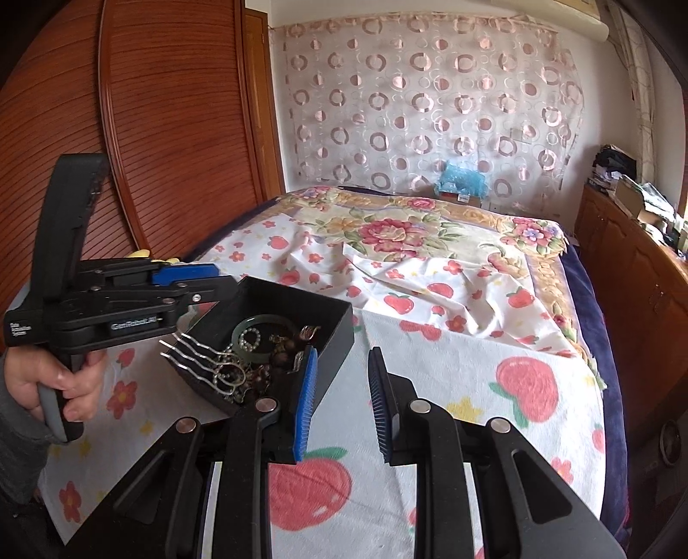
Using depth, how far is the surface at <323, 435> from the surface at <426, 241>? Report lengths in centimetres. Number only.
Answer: 89.8
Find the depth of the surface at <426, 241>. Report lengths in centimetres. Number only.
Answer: 96.7
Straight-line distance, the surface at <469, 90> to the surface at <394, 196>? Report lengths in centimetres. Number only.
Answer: 103.1
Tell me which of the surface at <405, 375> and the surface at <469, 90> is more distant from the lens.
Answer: surface at <469, 90>
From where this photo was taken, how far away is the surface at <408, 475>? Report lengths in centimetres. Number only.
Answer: 15.8
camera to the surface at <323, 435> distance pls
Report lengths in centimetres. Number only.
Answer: 19.1
